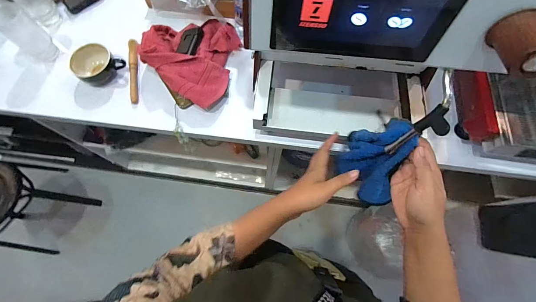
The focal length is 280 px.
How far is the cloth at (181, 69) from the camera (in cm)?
66.4
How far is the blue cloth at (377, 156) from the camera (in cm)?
48.8
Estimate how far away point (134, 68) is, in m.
0.68
